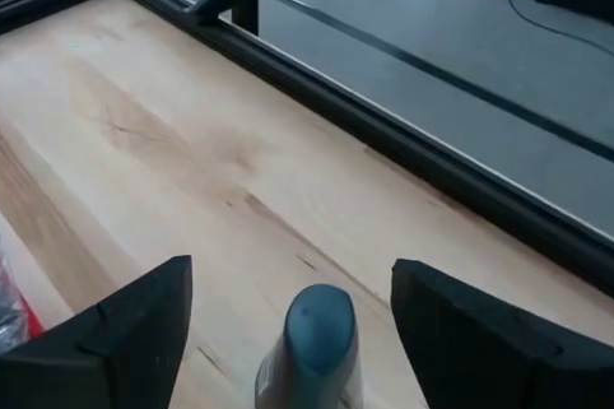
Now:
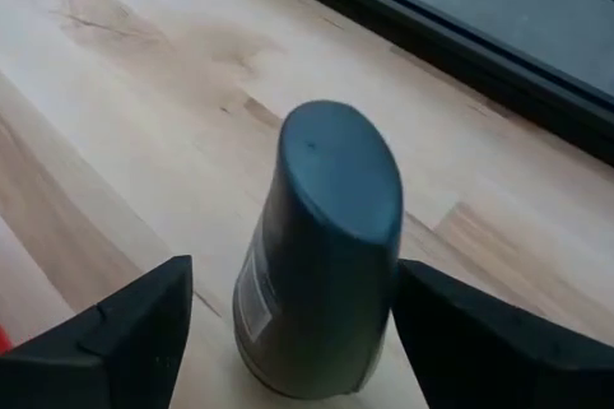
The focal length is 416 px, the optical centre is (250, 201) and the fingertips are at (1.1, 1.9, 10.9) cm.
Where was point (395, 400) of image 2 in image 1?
out of view
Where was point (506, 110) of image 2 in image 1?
[454, 202]
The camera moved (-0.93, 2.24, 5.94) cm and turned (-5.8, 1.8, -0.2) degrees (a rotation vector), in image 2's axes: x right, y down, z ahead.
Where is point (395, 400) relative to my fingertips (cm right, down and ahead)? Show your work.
Match in image 1: out of view, so can't triangulate
Estimated depth ≈ 14.5 cm
Right of the camera = (x - centre x) × depth / focal length = (395 - 250) × 14.5 / 416 = 5.1 cm
Down from the camera = (y - centre y) × depth / focal length = (400 - 201) × 14.5 / 416 = 6.9 cm
Offset = (right, down, depth) - fingertips = (5.1, 6.9, 14.5) - (1.1, 1.9, 10.9) = (4.0, 5.0, 3.6) cm
Would closing now pinch that exact spot? no
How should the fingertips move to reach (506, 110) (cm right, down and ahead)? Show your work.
Match in image 1: (454, 202)
Lens distortion: small
Corrected for the turn = (454, 202) rotated by (5.8, -1.8, 0.2) degrees = (439, 161)
Disparity in x = 439 - 506 = -67 px
Pixels from centre = 439 - 250 = 189 px
Depth = (focal length × move right - pixels from centre × move ahead) / disparity = (416 × (-0.93) - 189 × 5.94) / (-67) = (-386.88 - 1122.66) / (-67) = -1509.54 / (-67) = 22.5 cm
Right of the camera ≈ 14.0 cm
Down from the camera ≈ -5.0 cm
Offset = (right, down, depth) - fingertips = (14.0, -5.0, 22.5) - (1.1, 1.9, 10.9) = (12.9, -6.9, 11.6) cm
Would closing now pinch that exact spot? no
